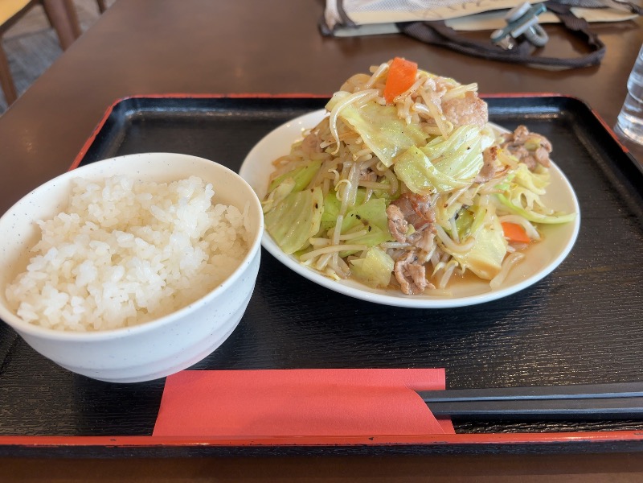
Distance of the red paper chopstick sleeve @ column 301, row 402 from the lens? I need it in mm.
309 millimeters
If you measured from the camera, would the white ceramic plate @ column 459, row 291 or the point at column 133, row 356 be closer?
the point at column 133, row 356
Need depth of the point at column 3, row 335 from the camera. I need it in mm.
340 millimeters
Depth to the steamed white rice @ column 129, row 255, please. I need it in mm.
305 millimeters
